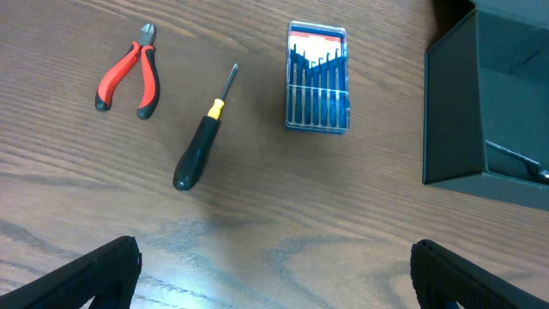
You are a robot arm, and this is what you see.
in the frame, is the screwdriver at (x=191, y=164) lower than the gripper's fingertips no
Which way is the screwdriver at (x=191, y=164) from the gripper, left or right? left
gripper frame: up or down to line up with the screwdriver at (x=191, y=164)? down
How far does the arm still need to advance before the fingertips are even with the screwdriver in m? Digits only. 0.162
